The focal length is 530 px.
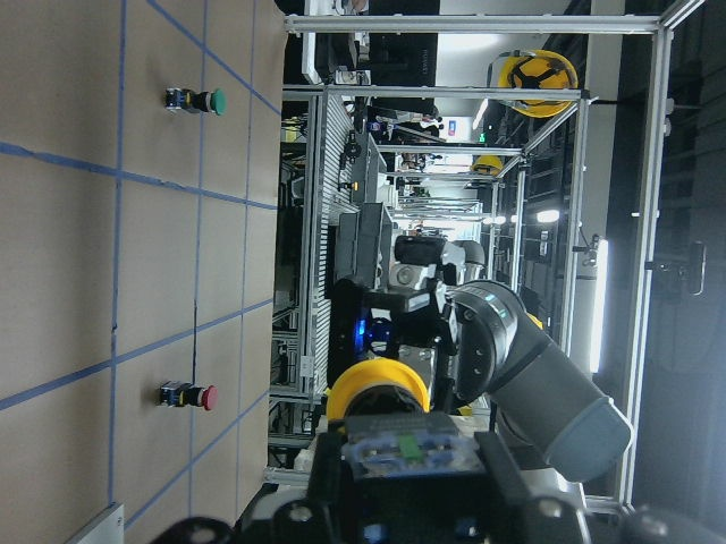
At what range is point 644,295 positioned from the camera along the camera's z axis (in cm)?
137.9

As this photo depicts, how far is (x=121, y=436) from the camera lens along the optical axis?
709 millimetres

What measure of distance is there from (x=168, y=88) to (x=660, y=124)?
3.880 ft

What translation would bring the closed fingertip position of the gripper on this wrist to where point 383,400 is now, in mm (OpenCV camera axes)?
(-6, -12, 29)

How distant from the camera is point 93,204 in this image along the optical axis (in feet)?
2.028

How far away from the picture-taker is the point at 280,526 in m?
0.107

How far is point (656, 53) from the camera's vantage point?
133.3 centimetres

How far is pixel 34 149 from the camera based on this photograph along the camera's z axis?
521 mm

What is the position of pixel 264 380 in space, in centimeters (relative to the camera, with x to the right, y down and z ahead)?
(-26.2, 27.5, 136.1)

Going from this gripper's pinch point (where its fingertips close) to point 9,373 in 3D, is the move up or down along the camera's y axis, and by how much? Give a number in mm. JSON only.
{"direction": "down", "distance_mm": 38}

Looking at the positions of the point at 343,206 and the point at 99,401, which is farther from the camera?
the point at 343,206

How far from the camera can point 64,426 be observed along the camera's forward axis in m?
0.589

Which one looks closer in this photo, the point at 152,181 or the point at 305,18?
the point at 152,181

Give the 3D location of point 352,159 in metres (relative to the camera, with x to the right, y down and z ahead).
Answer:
(-0.068, -0.566, 2.588)

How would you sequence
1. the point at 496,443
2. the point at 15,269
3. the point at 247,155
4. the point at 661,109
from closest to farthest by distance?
the point at 496,443
the point at 15,269
the point at 247,155
the point at 661,109

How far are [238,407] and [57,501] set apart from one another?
0.588 m

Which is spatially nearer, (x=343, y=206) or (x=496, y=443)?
(x=496, y=443)

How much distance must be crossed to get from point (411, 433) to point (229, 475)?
111.1 centimetres

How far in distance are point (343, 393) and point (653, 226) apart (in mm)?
1393

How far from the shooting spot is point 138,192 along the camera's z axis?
714 millimetres

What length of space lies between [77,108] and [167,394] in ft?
1.426

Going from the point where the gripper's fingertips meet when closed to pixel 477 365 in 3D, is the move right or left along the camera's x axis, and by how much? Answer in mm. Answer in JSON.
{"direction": "right", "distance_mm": 56}

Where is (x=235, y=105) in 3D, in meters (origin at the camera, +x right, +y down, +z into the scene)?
(-0.260, -0.335, 1.046)

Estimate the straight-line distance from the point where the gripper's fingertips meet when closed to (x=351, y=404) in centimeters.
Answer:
3.7

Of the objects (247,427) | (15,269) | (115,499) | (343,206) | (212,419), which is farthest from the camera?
(343,206)

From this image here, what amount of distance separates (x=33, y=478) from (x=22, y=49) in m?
0.430

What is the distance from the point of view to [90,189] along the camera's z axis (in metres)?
0.612
